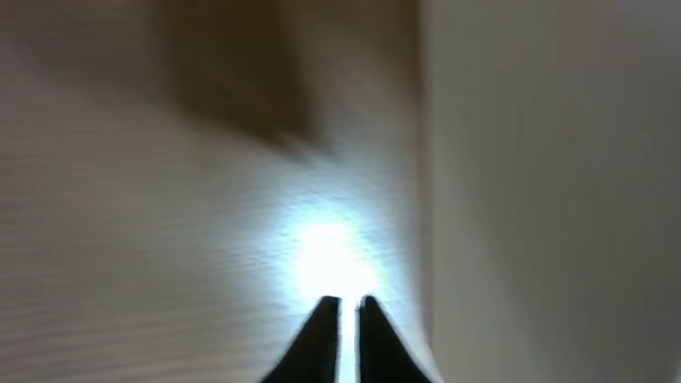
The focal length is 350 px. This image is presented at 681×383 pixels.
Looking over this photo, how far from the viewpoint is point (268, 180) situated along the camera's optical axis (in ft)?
0.433

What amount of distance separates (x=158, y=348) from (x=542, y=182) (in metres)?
0.187

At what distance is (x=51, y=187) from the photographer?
0.393 ft

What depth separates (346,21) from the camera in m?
0.116

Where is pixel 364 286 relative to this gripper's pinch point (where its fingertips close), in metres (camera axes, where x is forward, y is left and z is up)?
(0.063, -0.011, -0.010)

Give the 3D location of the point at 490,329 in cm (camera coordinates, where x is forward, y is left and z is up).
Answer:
(18.3, -7.8, -7.3)

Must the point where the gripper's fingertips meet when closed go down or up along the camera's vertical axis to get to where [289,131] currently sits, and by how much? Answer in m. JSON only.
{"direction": "up", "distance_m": 0.056}

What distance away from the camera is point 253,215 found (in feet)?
0.447

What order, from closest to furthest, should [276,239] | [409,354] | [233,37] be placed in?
[409,354]
[233,37]
[276,239]

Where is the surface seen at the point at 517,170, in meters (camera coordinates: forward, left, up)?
(0.149, -0.075, 0.009)

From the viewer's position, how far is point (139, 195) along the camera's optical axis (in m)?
0.126

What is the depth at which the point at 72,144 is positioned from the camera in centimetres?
11.6

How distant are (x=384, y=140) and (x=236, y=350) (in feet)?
0.386

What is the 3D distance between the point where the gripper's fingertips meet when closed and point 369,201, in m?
0.057

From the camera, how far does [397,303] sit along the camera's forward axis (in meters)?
0.166

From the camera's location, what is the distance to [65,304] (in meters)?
0.137

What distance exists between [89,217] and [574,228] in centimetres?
20.9

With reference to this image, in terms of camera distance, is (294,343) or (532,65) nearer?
(294,343)

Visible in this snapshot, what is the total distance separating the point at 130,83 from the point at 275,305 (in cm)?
10.4

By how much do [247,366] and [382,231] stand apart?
0.093m

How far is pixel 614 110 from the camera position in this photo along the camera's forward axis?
0.145 metres

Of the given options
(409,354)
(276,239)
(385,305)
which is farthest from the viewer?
(385,305)

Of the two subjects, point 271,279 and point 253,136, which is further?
point 271,279

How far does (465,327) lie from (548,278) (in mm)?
49

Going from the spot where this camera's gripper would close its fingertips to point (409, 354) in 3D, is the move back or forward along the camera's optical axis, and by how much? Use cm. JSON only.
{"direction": "back", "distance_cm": 3.2}

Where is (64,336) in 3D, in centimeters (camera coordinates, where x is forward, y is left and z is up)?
(14.3, 11.6, -6.0)

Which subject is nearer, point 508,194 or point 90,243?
point 90,243
